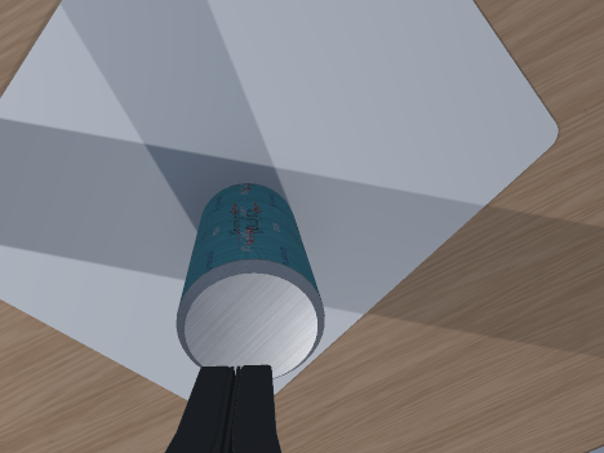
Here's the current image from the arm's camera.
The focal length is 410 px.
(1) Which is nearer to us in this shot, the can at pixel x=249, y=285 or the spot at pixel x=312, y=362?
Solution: The can at pixel x=249, y=285.
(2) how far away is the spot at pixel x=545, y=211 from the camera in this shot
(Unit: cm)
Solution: I'd say 31.8 centimetres.
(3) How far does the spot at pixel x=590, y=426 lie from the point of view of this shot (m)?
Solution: Estimated at 0.424 metres.
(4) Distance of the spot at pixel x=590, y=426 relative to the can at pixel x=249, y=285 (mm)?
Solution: 458 millimetres
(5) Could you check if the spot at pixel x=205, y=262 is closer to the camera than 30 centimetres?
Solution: yes
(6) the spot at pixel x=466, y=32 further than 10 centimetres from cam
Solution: yes
